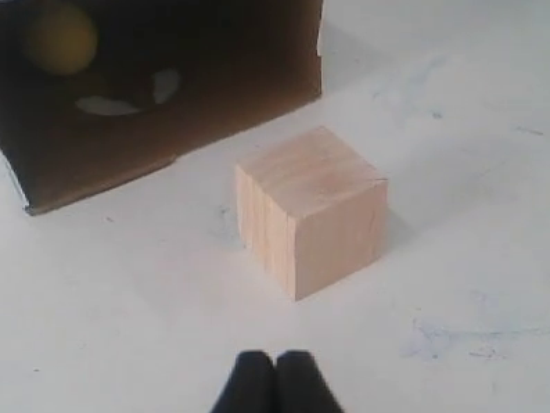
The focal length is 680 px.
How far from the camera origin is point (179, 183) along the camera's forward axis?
457 mm

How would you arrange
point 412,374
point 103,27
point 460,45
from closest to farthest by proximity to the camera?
point 412,374, point 103,27, point 460,45

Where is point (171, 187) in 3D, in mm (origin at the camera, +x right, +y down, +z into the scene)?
(-69, -12, 453)

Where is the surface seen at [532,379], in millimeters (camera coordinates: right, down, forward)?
(124, 83, 332)

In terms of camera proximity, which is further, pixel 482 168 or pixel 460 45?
pixel 460 45

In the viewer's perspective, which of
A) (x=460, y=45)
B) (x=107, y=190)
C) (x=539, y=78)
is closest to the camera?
(x=107, y=190)

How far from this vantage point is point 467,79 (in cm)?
55.2

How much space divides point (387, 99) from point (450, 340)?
0.237 metres

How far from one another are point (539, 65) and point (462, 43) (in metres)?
0.068

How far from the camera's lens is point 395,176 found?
0.458m

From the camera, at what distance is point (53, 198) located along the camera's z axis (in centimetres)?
43.3

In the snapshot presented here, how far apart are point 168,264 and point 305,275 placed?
3.39 inches

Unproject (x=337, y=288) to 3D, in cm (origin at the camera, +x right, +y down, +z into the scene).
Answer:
(3.5, 4.6, 38.0)

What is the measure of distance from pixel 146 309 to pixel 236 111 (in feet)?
0.635

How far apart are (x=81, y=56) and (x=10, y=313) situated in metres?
0.155

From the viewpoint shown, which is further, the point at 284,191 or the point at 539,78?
the point at 539,78

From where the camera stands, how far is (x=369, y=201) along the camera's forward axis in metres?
0.359

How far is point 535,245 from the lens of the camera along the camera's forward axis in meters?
0.404

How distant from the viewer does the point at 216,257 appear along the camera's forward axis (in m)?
0.402

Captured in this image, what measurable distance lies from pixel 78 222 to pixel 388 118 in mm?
238

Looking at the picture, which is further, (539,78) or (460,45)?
(460,45)

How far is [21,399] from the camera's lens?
0.328 meters

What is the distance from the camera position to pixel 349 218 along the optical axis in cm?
35.6
